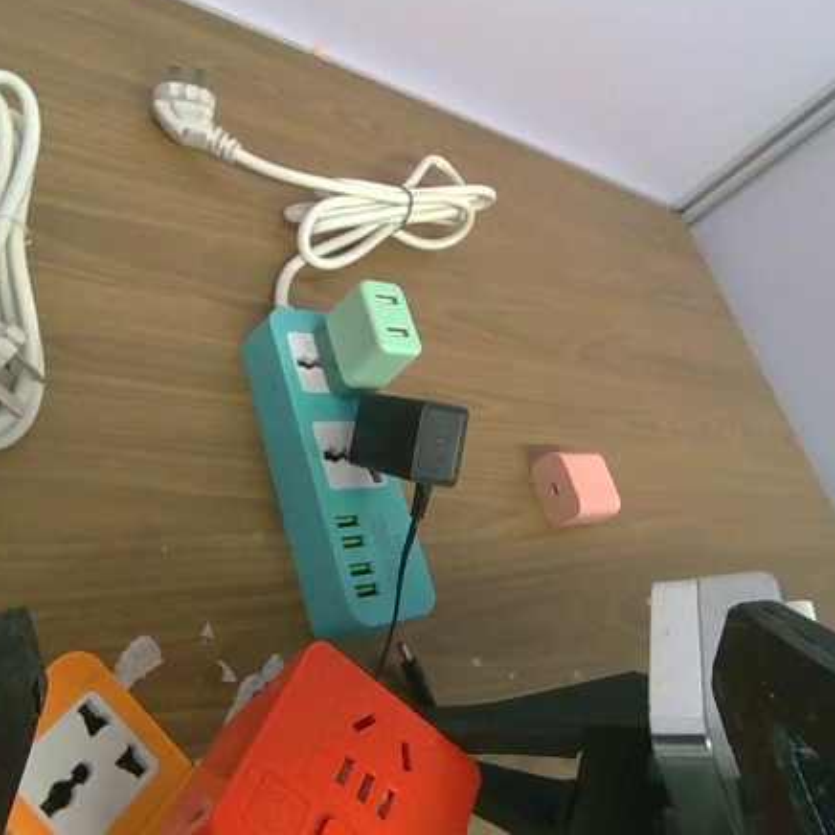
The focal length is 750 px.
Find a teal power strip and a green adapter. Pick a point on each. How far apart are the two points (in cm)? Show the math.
Teal power strip: pixel (343, 510), depth: about 33.4 cm
Green adapter: pixel (368, 336), depth: about 34.0 cm
Gap across the image: about 7.8 cm
Depth gap = 34.0 - 33.4 = 0.6 cm
Straight-line distance = sqrt(gap across the image^2 + depth gap^2) = sqrt(7.8^2 + 0.6^2) = 7.8 cm
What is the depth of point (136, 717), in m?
0.241
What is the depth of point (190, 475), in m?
0.333
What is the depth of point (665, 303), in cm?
72.6
